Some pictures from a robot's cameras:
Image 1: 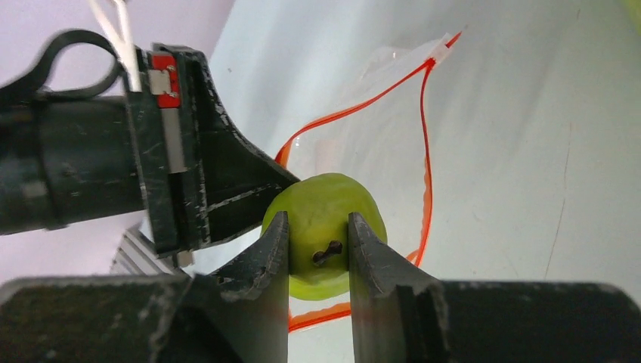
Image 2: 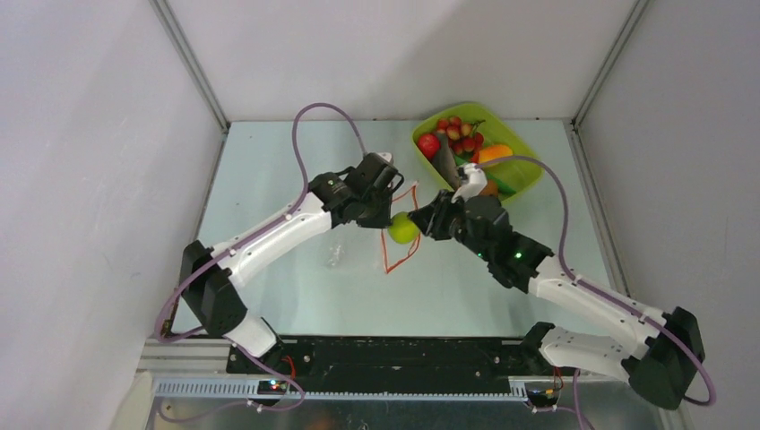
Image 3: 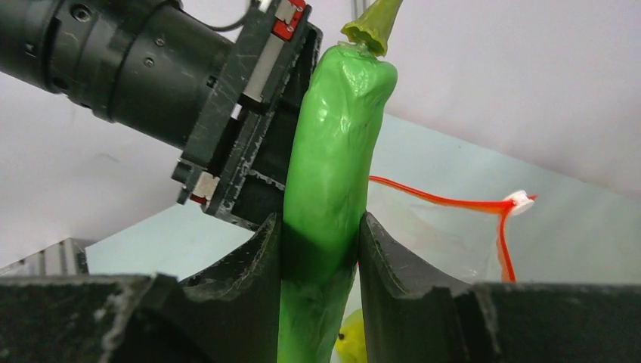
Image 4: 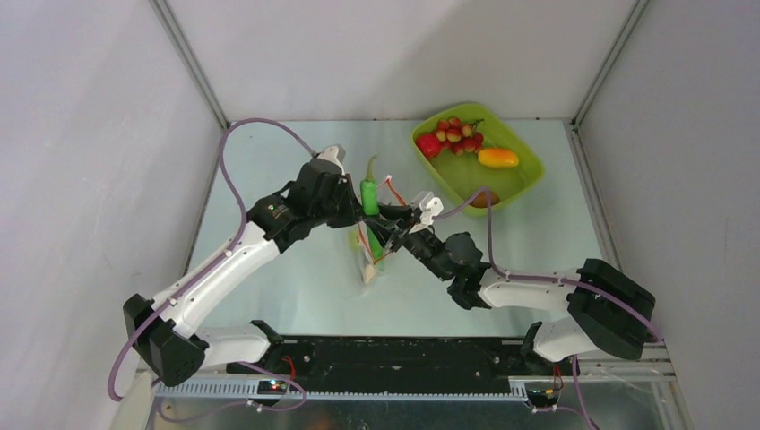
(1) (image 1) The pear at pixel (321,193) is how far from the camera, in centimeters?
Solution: 14.5 cm.
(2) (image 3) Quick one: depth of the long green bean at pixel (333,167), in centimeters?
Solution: 11.6 cm.
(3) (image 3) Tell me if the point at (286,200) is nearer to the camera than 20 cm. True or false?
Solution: True.
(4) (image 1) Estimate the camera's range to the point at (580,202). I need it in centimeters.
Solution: 27.3 cm.
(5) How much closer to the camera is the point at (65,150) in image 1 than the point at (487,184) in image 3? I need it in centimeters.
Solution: 43.2 cm.
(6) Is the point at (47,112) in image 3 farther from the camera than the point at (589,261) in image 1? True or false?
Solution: True.
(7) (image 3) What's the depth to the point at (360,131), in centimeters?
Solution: 11.6 cm.
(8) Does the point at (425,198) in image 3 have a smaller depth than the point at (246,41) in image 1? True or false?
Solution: True.
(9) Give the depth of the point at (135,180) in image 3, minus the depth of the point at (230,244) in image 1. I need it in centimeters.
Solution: 10.8 cm.
